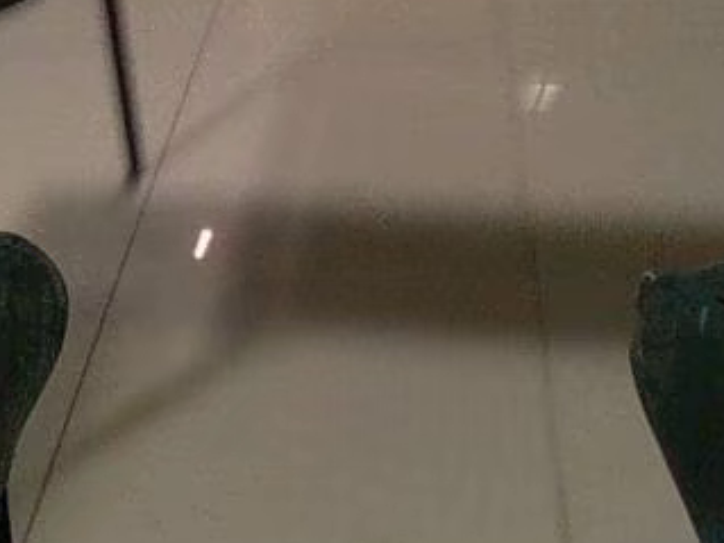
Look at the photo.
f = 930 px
Q: How far is the point at <128, 137> from the point at <423, 525>? [m]
A: roughly 0.656 m
Q: Is the point at <423, 525> or the point at <720, 541> the nearer one?
A: the point at <720, 541>
Q: Depth check: which is nearer the camera, the point at <688, 498> or the point at <545, 491>?
A: the point at <688, 498>
Q: how far the point at <720, 541> from the point at <7, 414>
[m]
A: roughly 0.065 m
